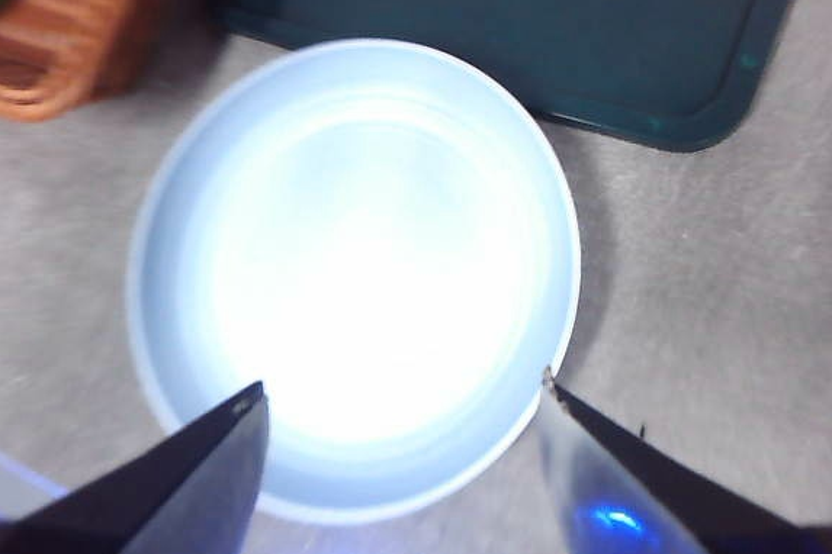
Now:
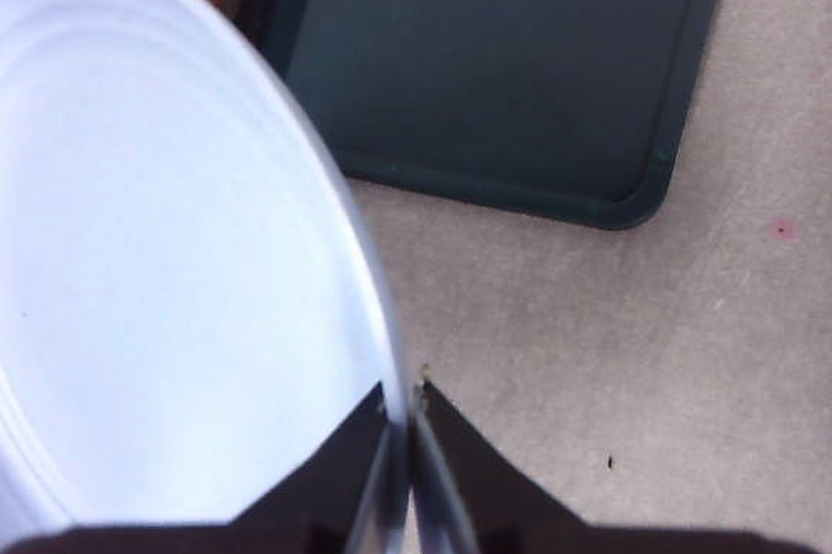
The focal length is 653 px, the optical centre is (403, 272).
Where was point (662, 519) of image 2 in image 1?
hidden
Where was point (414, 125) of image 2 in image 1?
[442, 10]
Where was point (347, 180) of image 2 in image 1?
hidden
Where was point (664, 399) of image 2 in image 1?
[718, 362]
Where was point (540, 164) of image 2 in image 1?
[593, 66]
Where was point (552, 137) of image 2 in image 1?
[611, 32]
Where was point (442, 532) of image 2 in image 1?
on the gripper
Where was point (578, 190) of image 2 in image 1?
[637, 101]
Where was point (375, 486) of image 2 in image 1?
on the gripper
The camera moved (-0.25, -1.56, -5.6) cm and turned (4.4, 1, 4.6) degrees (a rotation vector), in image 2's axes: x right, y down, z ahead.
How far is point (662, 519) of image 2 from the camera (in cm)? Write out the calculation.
Match in image 1: hidden, so can't triangulate
Depth by eye: about 29.6 cm
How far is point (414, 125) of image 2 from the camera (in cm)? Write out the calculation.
Match in image 1: (442, 10)
Lens distortion: small
Corrected for the turn = (442, 10) rotated by (-4.4, -1, -4.6) degrees = (411, 65)
Disparity in y = 65 - 125 = -60 px
Pixels from centre = 65 - 272 = -207 px
Depth = (focal length * move down - pixels from centre * move ahead) / disparity = (653 * (-1.56) - (-207) * (-5.6)) / (-60) = (-1018.68 - 1159.2) / (-60) = -2177.88 / (-60) = 36.3 cm
